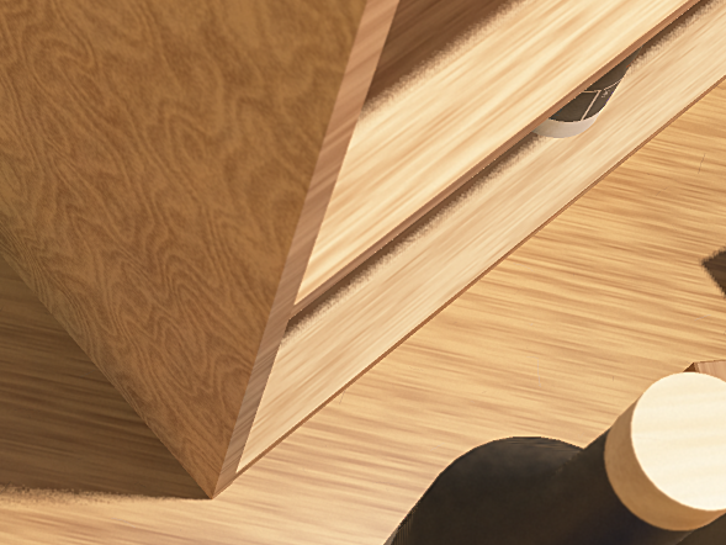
Operator: Work out whether point (240, 372) or point (677, 474) is the more distant one. Answer in JSON.
Robot: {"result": "point (240, 372)"}
Operator: Compared with point (175, 146), is point (115, 312) farther from the camera? Answer in JSON.
Robot: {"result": true}
Operator: quick q: point (318, 242) under 7 in from the cam? Answer in JSON.
Robot: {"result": false}
Operator: If I'm looking through this camera, how far away is point (591, 88), in inches? Answer in JSON.
Robot: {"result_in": 25.2}
Operator: What's the 3D distance point (175, 146) to point (677, 474), in inches? Answer in JSON.
Robot: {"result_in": 6.5}
Operator: Has point (558, 125) got more than 55 in of space between it and the camera? Answer in JSON.
Robot: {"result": false}
